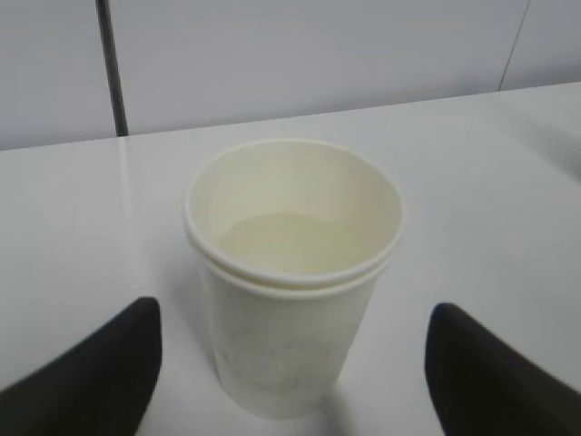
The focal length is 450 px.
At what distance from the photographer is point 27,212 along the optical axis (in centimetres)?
25.7

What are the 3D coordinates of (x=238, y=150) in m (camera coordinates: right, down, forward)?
(-0.019, -0.019, 0.163)

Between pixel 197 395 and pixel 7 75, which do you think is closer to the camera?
pixel 197 395

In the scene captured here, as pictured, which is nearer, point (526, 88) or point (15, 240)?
point (15, 240)

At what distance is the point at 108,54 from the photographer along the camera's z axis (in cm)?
30.8

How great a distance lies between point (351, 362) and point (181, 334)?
2.95 inches

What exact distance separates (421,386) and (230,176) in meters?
0.12

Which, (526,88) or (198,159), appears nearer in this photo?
(198,159)

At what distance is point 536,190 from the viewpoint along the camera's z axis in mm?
316

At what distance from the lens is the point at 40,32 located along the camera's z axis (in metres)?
0.29

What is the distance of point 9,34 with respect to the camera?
0.28 metres

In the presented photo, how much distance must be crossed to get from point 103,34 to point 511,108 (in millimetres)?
365

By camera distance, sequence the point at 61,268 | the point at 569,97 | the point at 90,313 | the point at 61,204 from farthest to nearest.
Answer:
the point at 569,97, the point at 61,204, the point at 61,268, the point at 90,313

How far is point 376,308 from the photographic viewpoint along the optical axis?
0.711 feet

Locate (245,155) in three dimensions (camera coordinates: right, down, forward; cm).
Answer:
(-1.7, -1.8, 16.6)

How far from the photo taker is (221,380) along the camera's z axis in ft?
0.57

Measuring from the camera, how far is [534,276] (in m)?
0.24

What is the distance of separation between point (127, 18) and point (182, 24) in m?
0.04

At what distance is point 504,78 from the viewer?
473 mm

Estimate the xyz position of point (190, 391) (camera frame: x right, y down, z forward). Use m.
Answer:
(-0.039, 0.074, 0.176)

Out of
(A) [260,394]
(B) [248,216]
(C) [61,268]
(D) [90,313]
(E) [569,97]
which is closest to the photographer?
(A) [260,394]

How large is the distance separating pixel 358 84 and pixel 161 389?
0.32m

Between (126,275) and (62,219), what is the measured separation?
6.3cm
